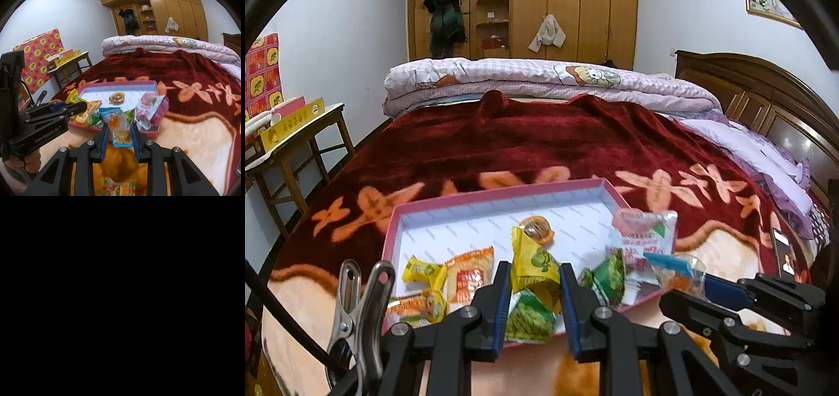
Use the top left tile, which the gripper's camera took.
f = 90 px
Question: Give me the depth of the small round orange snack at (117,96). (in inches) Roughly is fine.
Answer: 11in

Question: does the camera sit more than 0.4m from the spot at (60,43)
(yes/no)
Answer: Yes

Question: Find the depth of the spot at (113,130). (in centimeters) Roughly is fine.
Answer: 11cm

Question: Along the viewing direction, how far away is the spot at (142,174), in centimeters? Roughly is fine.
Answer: 13cm

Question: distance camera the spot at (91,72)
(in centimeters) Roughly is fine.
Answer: 60cm

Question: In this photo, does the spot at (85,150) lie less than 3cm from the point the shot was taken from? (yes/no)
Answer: No

